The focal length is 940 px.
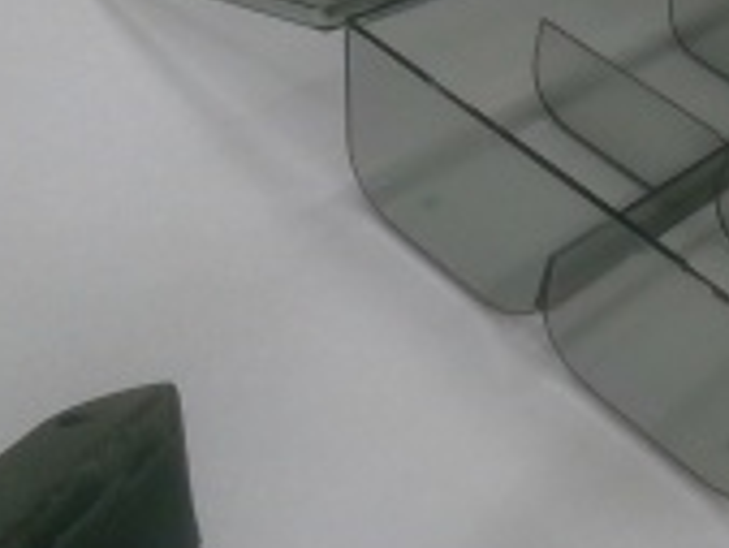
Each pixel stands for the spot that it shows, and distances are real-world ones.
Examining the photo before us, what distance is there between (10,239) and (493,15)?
4.61 inches

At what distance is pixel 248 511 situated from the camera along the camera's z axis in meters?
0.17

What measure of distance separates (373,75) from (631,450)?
9.1cm

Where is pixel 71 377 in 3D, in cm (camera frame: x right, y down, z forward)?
(-5.5, 2.0, 18.8)

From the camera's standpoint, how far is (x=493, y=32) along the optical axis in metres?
0.23

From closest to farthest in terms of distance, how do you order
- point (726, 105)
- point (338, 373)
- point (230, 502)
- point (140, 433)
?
point (140, 433)
point (230, 502)
point (338, 373)
point (726, 105)

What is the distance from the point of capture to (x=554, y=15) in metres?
0.24

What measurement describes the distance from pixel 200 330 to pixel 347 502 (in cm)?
5.0

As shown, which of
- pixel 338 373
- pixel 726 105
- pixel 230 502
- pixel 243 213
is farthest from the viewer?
pixel 726 105

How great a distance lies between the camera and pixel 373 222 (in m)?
0.22

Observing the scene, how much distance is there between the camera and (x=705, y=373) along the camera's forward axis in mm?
155

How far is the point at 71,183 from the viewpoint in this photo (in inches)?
8.87

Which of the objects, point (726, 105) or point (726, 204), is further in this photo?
point (726, 105)

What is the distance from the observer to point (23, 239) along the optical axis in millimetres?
213

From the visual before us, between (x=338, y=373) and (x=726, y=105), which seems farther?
(x=726, y=105)

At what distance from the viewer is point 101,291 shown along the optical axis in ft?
0.67

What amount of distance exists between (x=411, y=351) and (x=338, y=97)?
0.09 metres

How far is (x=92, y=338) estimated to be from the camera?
19.4 centimetres

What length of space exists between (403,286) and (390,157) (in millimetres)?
28

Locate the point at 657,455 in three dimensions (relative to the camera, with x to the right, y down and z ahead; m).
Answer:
(0.058, 0.036, 0.176)

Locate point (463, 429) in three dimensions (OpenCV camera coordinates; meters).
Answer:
(0.020, 0.030, 0.181)

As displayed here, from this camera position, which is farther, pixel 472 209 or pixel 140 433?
pixel 472 209

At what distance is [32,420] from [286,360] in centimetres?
4.7
